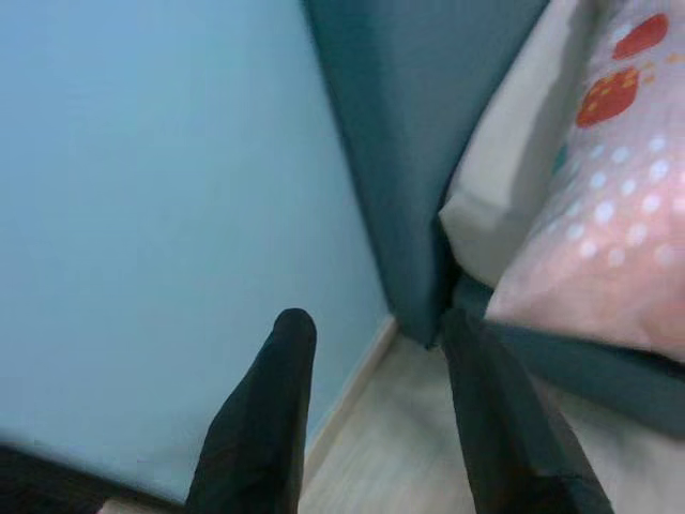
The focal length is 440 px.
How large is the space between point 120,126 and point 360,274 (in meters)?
0.382

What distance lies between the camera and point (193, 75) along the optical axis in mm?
291

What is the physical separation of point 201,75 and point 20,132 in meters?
0.114

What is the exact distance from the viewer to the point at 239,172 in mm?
360

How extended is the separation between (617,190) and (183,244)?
0.349 meters

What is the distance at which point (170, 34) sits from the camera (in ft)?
0.880

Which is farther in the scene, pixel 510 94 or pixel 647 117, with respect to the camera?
pixel 510 94

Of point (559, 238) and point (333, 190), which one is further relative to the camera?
point (333, 190)

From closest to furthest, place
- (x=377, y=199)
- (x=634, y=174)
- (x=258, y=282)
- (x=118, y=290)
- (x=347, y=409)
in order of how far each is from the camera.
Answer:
(x=118, y=290) < (x=634, y=174) < (x=258, y=282) < (x=377, y=199) < (x=347, y=409)

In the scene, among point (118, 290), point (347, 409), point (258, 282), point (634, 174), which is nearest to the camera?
point (118, 290)

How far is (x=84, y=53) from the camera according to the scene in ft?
0.778

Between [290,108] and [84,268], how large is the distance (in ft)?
0.669

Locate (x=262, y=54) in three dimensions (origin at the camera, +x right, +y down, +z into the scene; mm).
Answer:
(-65, -152, 332)

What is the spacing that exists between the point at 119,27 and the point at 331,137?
226mm

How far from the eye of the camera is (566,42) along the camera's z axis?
0.613 meters

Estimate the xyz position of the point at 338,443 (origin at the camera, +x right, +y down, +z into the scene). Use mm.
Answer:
(-16, 312, 734)

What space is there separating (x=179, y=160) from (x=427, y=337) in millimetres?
588

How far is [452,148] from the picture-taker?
0.546 m

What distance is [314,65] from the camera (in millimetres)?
385

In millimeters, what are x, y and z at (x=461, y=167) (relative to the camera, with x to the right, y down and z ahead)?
(142, -110, 554)

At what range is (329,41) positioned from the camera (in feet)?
1.273

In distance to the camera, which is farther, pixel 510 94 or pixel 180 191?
pixel 510 94

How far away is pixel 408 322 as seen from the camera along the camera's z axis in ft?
2.549
